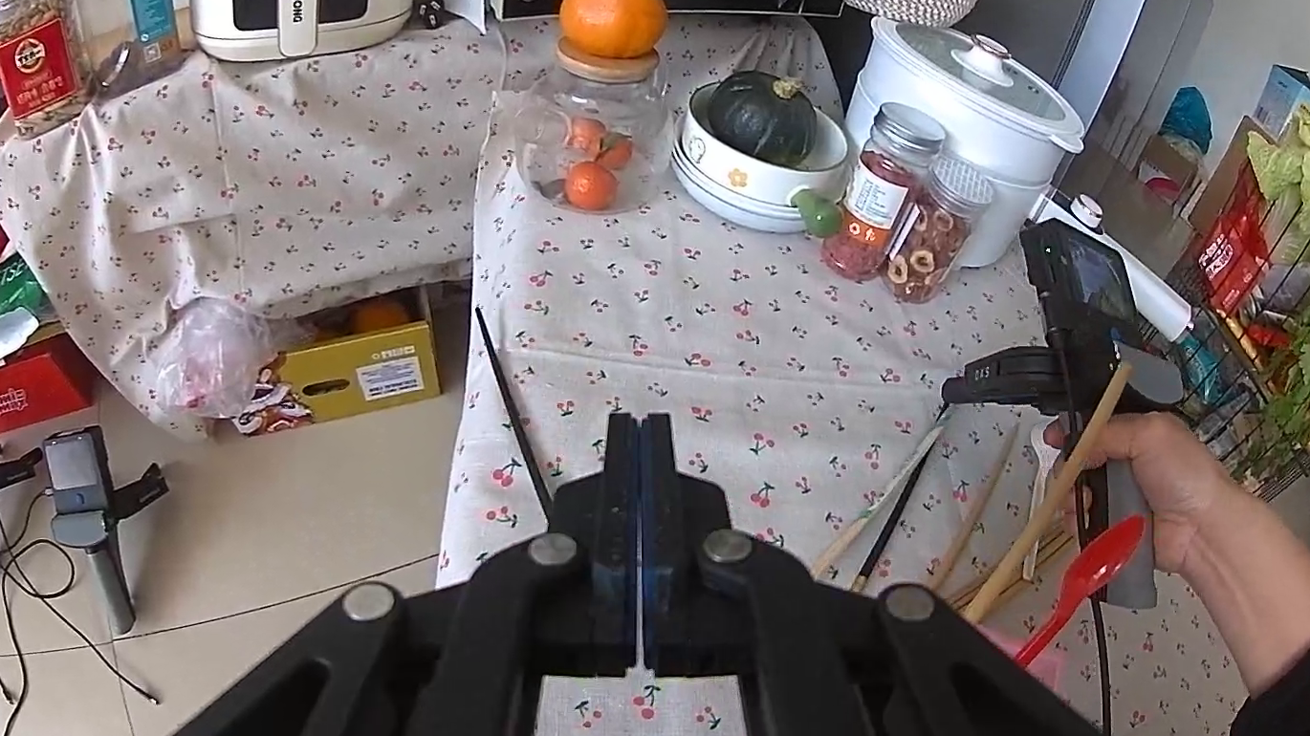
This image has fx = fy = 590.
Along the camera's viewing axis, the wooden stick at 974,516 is 33 cm out.
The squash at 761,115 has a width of 10 cm.
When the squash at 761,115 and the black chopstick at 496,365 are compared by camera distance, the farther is the squash.
